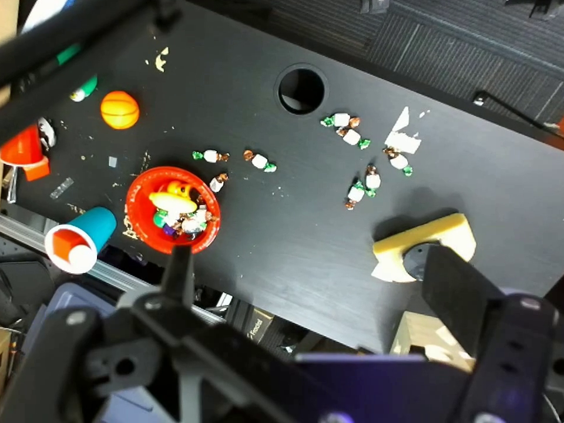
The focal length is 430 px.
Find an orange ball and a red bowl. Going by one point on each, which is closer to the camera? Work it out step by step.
Orange ball: at (120, 110), depth ~ 72.2 cm
Red bowl: at (141, 226), depth ~ 79.4 cm
Depths: 72.2 < 79.4
Closer: orange ball
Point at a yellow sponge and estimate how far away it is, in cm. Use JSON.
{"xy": [420, 236], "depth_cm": 71.3}
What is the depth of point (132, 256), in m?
0.903
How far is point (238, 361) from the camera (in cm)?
8.6
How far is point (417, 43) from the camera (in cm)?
134.6
